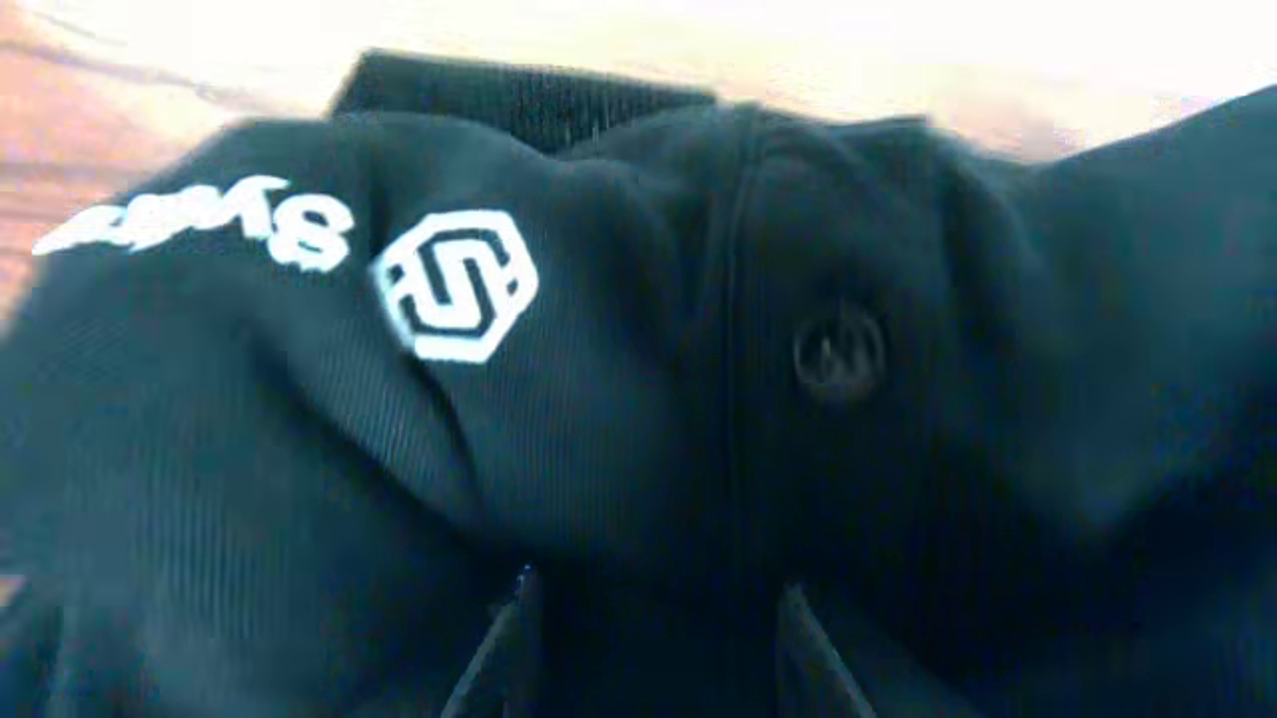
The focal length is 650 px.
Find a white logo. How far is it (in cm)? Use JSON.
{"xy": [453, 272], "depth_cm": 9.7}
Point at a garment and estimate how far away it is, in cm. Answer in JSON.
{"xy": [573, 395], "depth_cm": 9.4}
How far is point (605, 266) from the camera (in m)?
0.101
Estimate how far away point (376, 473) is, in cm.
8.7
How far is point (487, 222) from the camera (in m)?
0.101
